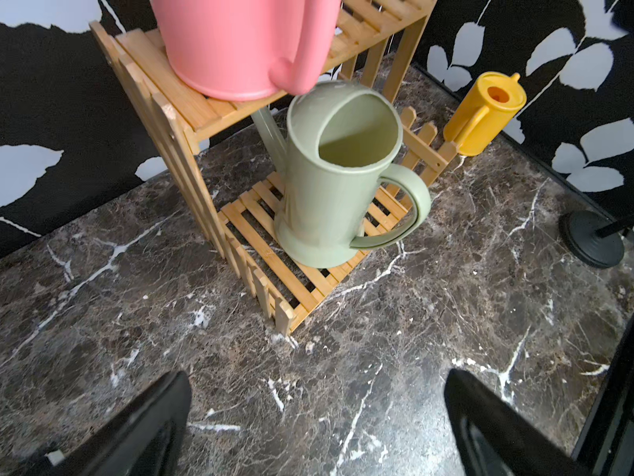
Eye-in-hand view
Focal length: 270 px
Guess how far the spot at pixel (x=598, y=79) is from the lens. Use cm. Roughly is fine.
Answer:
51 centimeters
How far does the camera sit from the spot at pixel (x=99, y=338)? Use cm. Roughly is fine.
Answer:
36 centimeters
Quick one: the spot at pixel (x=256, y=386) or the spot at pixel (x=275, y=200), which is farther out from the camera?
Answer:
the spot at pixel (x=275, y=200)
closer to camera: the spot at pixel (x=197, y=26) or the spot at pixel (x=579, y=461)?
Answer:
the spot at pixel (x=197, y=26)
How far back from the lens is the spot at pixel (x=589, y=50)? Use cm. Roughly is fine.
Answer:
50 centimeters
Using depth, how far is the spot at pixel (x=99, y=338) from the spot at pixel (x=579, y=461)? Use cm. Roughly is fine.
Answer:
67 centimeters
